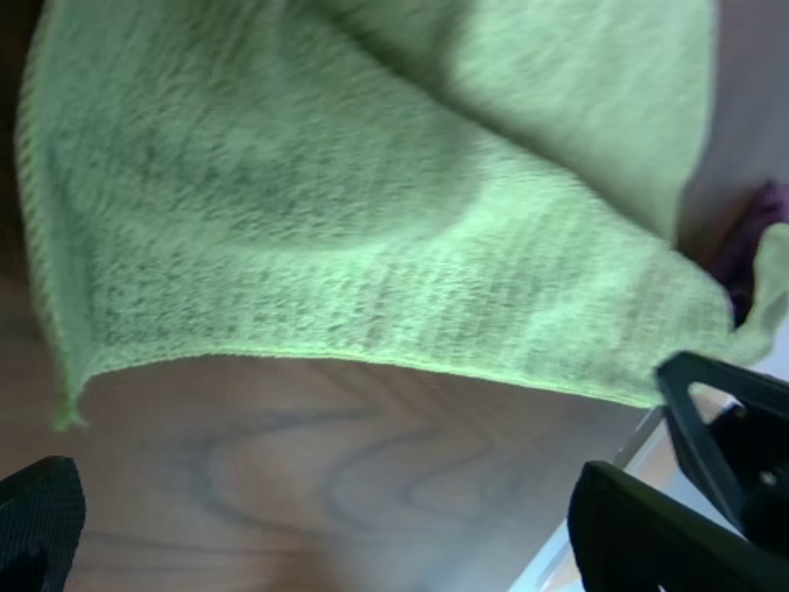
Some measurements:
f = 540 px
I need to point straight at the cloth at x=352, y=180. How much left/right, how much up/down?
Correction is 9mm to the right and 38mm up.
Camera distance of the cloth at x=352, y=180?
It's 141mm away.
